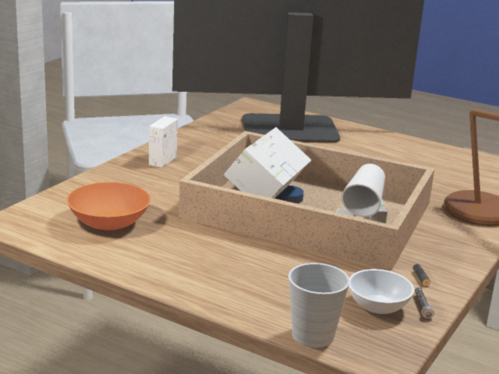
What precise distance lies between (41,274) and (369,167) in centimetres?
160.2

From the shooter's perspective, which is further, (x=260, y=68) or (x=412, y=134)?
(x=412, y=134)

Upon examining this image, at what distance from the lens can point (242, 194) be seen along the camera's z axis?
1516 mm

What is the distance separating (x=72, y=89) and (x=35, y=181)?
327 millimetres

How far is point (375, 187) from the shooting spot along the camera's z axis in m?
1.518

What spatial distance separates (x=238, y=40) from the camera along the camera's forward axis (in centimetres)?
195.3

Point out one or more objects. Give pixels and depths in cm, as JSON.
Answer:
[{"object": "monitor", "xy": [296, 54], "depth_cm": 195.0}, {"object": "cup", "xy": [363, 195], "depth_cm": 158.4}]

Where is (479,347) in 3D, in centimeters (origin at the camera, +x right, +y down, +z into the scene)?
(69.3, 48.2, 260.8)

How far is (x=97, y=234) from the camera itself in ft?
4.944

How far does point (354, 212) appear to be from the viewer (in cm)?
155.4

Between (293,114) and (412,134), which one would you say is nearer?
(293,114)

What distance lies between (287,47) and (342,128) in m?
0.263

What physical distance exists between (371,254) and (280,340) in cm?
29.1

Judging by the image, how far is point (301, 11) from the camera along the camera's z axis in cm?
193.7

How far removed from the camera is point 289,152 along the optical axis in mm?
1645

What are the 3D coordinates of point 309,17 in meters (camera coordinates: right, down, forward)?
(0.132, -0.375, 1.917)

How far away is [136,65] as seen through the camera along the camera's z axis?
2.872 metres

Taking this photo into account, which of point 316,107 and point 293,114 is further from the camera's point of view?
point 316,107
